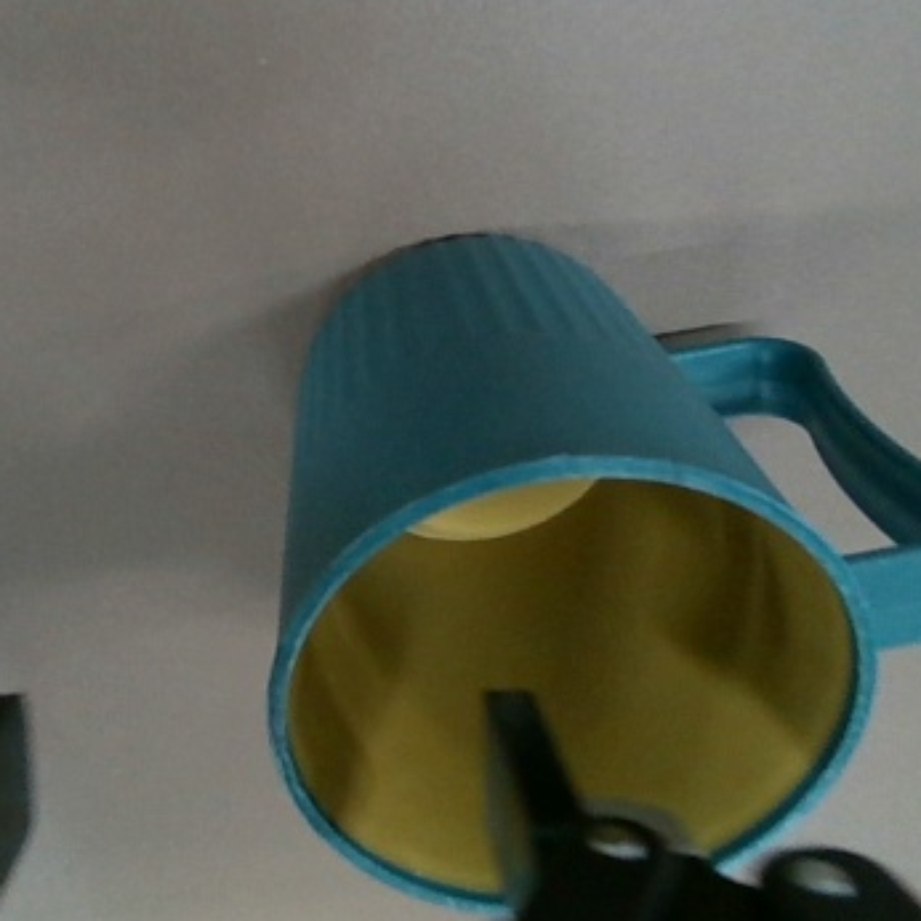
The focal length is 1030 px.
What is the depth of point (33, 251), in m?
0.21
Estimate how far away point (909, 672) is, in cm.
25.8
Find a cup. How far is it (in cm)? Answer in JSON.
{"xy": [531, 435], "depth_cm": 13.4}
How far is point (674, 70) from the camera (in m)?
0.19
